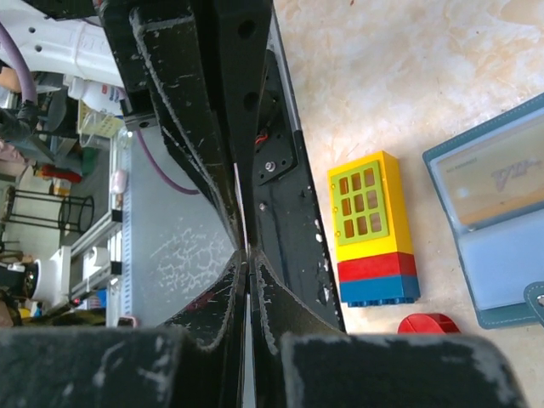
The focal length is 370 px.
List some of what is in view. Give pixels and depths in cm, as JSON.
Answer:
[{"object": "card holder", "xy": [527, 238], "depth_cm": 26.9}]

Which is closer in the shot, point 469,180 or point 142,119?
point 142,119

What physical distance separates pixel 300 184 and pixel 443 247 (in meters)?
0.184

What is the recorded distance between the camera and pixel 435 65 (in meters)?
0.359

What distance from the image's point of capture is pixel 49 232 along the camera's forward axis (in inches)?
141.29

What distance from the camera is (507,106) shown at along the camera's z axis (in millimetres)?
308

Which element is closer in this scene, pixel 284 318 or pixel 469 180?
pixel 284 318

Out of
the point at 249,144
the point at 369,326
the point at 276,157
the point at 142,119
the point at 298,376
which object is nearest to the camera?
the point at 298,376

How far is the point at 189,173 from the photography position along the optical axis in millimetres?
209

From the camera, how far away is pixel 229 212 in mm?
183

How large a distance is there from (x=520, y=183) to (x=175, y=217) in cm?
51.9

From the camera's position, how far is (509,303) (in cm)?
26.2

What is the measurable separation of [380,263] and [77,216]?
3.661 meters

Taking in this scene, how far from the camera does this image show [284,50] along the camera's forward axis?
1.727ft

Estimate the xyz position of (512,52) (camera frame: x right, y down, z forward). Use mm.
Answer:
(201, -127, 312)

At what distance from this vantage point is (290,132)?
1.572 ft

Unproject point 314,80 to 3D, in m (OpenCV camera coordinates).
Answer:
(0.054, -0.158, 0.474)

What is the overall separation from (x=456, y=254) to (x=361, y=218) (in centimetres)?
8.4
